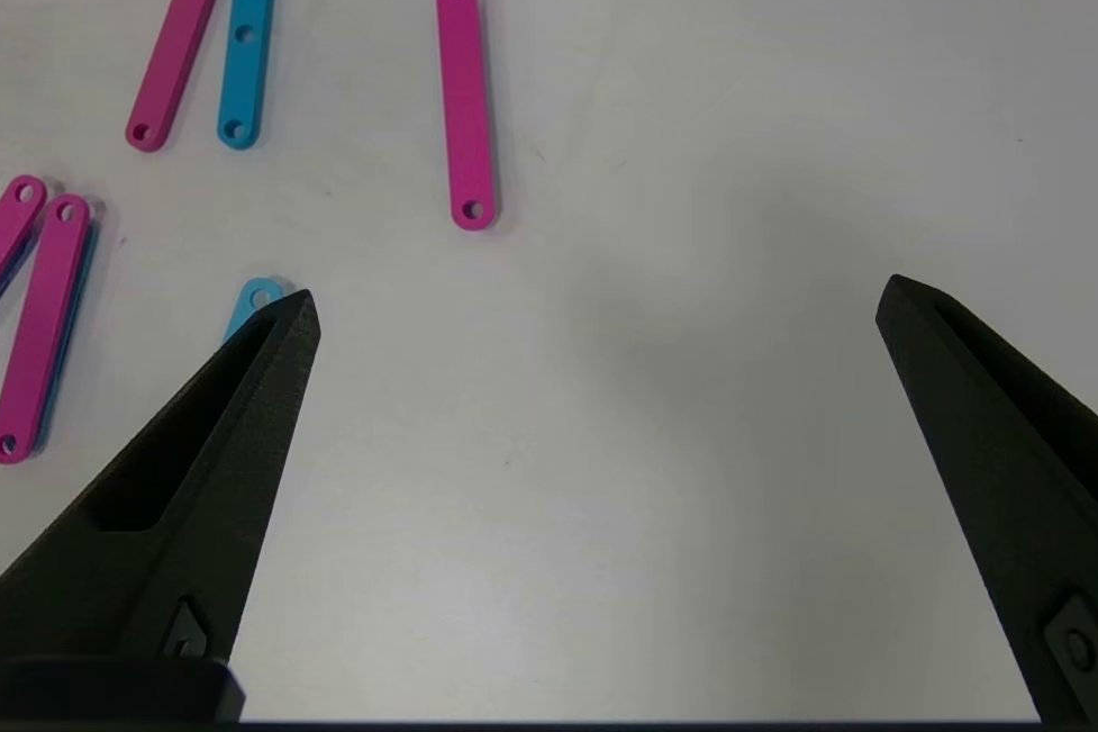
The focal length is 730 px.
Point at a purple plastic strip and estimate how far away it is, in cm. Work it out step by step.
Location: (70, 216)
Edges: (7, 463), (74, 196)
Apparent span = √((74 − 7)² + (463 − 196)²) = 275 px
Physical span ≈ 12.9 cm
Distance = focal length × physical span ÷ apparent span = 730 × 12.9 ÷ 275 = 34.2 cm
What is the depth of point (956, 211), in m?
0.333
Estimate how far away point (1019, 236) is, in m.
0.329
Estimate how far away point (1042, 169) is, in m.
0.334
